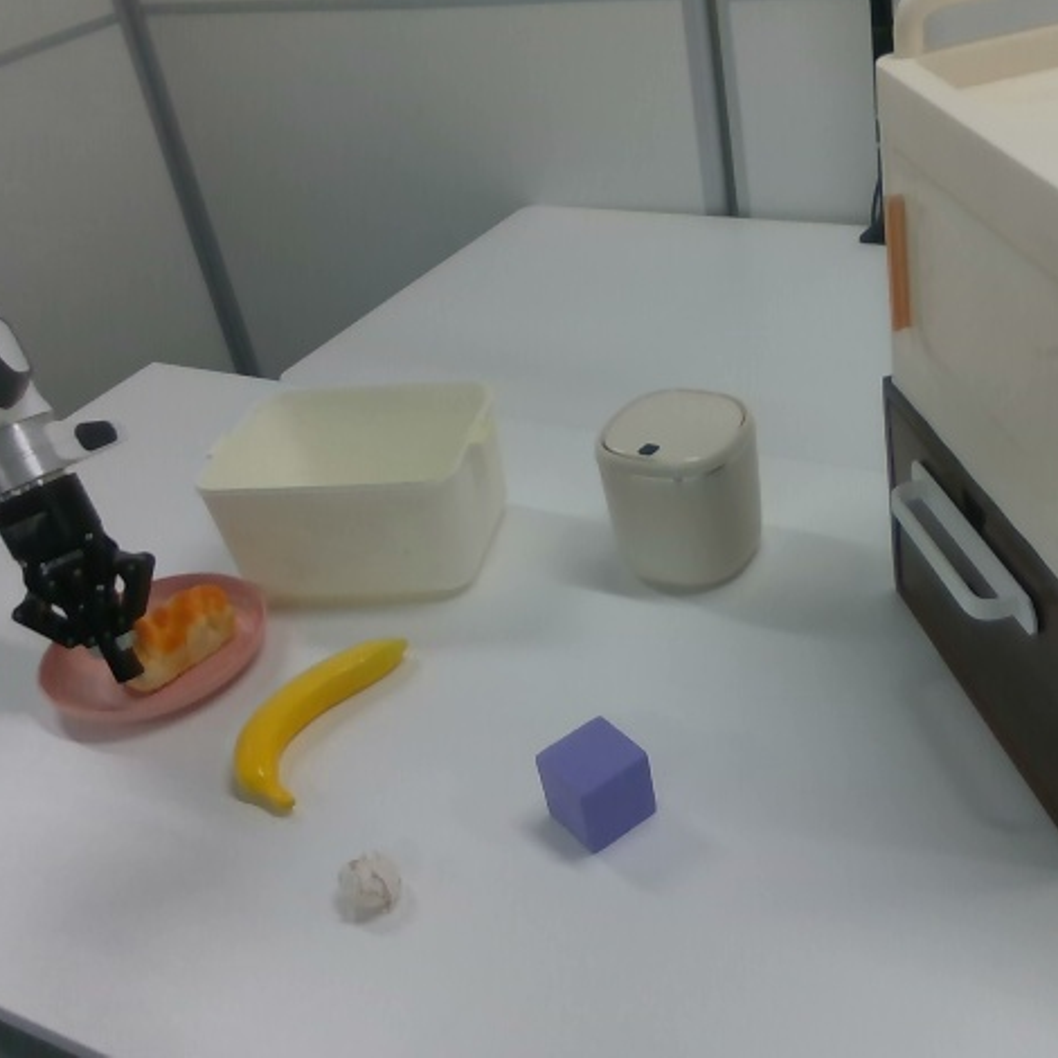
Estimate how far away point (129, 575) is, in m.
1.137
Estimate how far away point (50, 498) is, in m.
1.114
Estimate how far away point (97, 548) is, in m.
1.135
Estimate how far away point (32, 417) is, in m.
1.109
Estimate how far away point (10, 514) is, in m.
1.106
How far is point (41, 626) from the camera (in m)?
1.153
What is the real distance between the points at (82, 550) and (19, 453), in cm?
9.4
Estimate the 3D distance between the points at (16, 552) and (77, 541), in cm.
4.6
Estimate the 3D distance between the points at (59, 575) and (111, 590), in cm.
4.4
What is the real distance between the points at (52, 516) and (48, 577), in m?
0.057
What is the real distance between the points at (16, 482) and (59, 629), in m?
0.131
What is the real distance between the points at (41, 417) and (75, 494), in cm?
6.7
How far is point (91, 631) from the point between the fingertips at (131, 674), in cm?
5.0
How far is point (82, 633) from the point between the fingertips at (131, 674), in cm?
5.3
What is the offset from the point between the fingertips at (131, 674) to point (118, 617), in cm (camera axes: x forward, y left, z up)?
-2.4, 0.1, 5.0
